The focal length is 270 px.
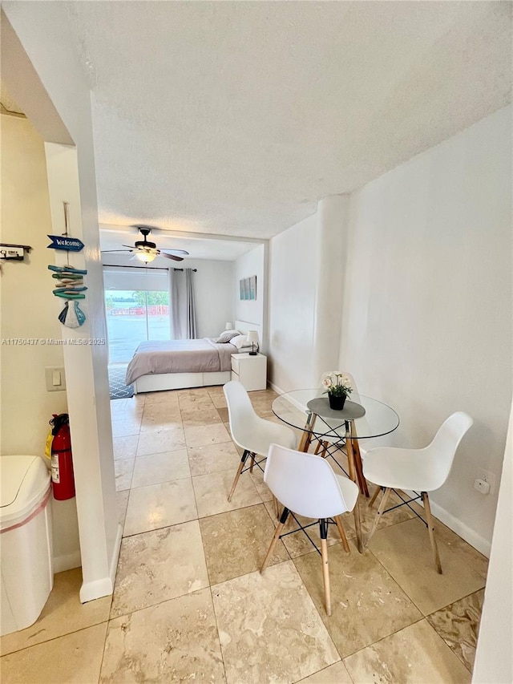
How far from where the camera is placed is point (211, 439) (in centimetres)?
291

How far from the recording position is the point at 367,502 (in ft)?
6.63

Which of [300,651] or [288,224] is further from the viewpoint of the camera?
[288,224]

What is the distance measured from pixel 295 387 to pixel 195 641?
9.46 feet

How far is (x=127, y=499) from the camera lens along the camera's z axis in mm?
2029

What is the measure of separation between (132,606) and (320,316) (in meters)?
2.56

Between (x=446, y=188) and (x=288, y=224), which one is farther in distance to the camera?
(x=288, y=224)

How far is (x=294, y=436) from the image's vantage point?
6.53 ft

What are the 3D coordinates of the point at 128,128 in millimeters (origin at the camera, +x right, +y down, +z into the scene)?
(-829, -1383, 1720)

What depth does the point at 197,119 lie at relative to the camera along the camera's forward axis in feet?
5.29

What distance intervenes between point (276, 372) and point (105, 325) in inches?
126

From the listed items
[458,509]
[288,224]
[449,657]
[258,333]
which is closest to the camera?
[449,657]

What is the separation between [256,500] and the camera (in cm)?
203

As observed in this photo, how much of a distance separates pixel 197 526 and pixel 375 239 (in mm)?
2677

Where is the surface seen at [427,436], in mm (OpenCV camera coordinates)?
(1256, 694, 1945)

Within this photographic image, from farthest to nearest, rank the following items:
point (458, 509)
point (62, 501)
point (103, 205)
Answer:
1. point (103, 205)
2. point (458, 509)
3. point (62, 501)

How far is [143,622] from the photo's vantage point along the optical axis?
1.24m

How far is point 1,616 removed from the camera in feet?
3.84

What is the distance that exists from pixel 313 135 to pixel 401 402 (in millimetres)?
2048

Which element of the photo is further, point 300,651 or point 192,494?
point 192,494

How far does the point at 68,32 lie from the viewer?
1063mm

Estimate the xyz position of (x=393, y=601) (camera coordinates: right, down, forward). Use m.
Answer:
(0.69, 1.31, 1.34)

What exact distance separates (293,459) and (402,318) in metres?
1.51
